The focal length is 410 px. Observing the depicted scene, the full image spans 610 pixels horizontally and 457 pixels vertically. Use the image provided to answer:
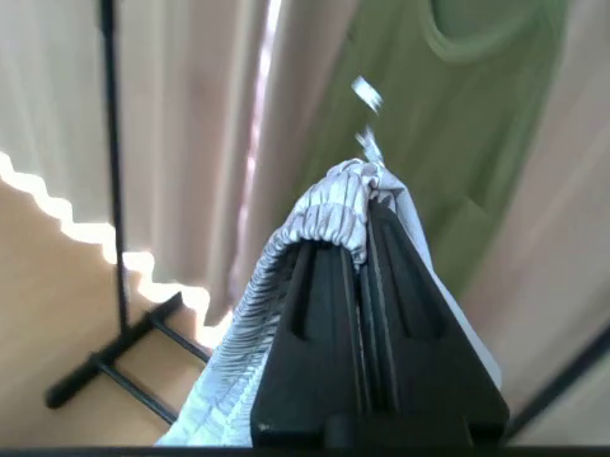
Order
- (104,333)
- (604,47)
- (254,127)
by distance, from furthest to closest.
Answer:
(104,333) → (254,127) → (604,47)

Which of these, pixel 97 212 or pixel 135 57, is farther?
pixel 97 212

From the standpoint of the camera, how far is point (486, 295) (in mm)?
681

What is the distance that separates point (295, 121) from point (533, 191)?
37.9cm

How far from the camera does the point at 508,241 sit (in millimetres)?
612

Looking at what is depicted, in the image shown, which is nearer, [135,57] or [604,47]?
[604,47]

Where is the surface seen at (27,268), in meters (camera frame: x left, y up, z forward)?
(0.742, -0.107, 1.127)

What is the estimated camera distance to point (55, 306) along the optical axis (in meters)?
1.058

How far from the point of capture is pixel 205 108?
738 mm

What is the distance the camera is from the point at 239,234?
0.915 m

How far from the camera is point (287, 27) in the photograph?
60.3 cm

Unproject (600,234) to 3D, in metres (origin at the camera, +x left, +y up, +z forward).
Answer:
(-0.415, -0.008, 0.558)

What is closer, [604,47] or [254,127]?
[604,47]

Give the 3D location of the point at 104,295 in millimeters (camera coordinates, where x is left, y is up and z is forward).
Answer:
(524, -175, 1101)

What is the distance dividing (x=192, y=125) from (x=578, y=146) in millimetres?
620

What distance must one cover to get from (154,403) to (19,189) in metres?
0.797

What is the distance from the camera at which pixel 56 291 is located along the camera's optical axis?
1.089 meters

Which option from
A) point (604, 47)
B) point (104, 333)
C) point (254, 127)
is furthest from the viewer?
point (104, 333)

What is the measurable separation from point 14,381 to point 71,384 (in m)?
0.123

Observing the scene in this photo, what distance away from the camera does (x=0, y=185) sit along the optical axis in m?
1.288

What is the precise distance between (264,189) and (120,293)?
1.730ft

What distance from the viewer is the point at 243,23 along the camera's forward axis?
2.046 feet

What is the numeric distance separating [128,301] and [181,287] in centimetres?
13.5
